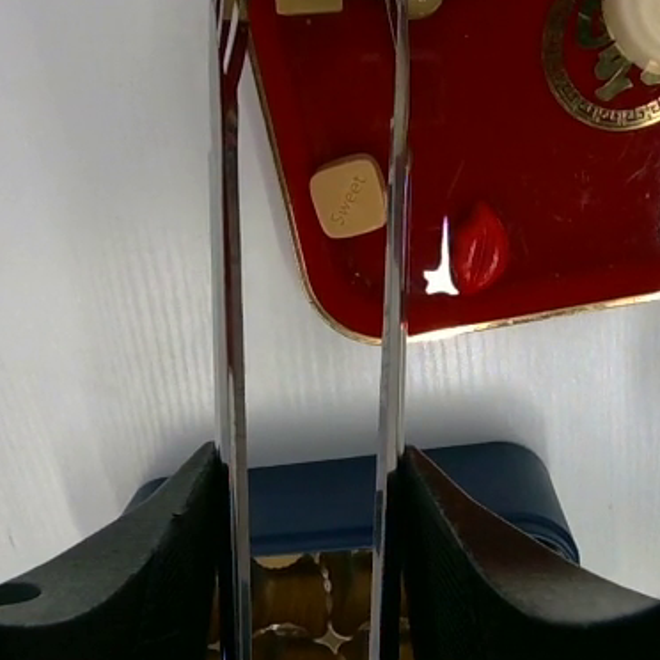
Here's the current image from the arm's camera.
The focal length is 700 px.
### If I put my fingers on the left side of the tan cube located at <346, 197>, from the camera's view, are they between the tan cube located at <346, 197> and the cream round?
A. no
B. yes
A. no

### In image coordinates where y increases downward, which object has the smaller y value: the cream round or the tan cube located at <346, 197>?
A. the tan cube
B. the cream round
B. the cream round

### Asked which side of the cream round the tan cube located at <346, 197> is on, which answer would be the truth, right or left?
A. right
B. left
B. left

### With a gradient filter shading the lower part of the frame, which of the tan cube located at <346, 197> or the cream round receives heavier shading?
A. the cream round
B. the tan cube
B. the tan cube

